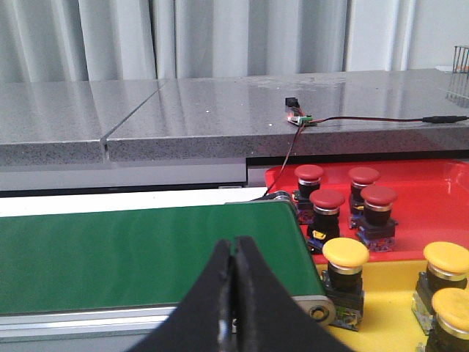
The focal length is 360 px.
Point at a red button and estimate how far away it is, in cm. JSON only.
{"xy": [323, 198], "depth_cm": 39.8}
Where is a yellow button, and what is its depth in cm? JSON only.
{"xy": [346, 252], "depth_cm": 30.8}
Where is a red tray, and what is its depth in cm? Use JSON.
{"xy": [430, 209], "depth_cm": 51.9}
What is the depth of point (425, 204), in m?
0.530
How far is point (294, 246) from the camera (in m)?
0.333
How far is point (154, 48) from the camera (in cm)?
116.9
